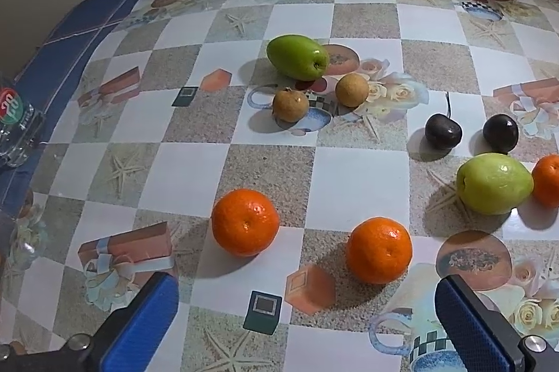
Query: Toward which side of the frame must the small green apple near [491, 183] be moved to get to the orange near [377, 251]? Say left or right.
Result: left
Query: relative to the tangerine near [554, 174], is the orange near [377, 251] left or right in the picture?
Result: left
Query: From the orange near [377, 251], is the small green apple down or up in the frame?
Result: up
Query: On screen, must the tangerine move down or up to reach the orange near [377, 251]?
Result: down
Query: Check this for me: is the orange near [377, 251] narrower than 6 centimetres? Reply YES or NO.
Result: YES
